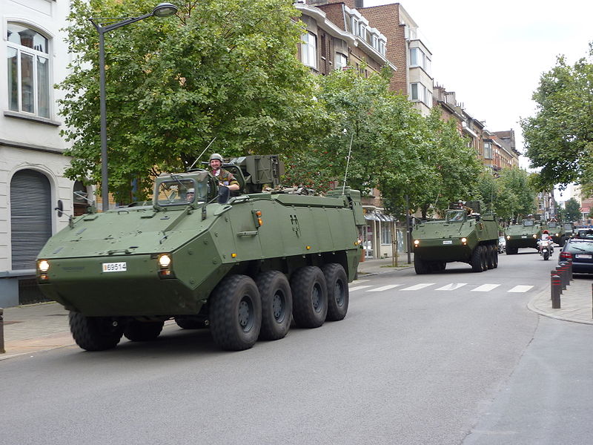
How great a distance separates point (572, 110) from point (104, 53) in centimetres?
1977

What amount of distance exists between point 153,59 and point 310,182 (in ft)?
42.5

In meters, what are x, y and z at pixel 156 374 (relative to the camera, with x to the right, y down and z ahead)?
(-1.55, 1.69, 8.47)

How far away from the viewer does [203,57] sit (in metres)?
17.7

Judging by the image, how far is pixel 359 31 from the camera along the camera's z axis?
5353 centimetres

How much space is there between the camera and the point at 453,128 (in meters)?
49.2

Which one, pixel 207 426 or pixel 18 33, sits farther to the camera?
pixel 18 33

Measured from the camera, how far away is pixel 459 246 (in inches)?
1043

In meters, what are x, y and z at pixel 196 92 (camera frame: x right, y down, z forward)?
(-2.25, -2.91, 17.11)

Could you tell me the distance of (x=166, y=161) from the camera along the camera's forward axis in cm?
1827

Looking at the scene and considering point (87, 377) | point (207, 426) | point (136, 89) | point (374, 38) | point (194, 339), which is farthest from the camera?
point (374, 38)

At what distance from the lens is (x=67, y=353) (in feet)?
35.7

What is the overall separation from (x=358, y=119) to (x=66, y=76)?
492 inches

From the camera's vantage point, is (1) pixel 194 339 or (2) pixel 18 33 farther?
(2) pixel 18 33

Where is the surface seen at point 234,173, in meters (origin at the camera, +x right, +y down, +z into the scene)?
(-0.98, -0.78, 12.12)

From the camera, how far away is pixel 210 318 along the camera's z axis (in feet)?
32.1

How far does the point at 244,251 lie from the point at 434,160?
29.8m

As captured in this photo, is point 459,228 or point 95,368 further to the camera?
point 459,228

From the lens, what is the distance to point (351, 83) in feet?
105

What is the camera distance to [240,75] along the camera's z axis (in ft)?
57.7

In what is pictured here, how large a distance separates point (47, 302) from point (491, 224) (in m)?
17.7

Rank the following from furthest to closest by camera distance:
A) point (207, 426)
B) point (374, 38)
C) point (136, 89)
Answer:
point (374, 38)
point (136, 89)
point (207, 426)

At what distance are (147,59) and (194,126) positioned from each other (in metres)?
2.37
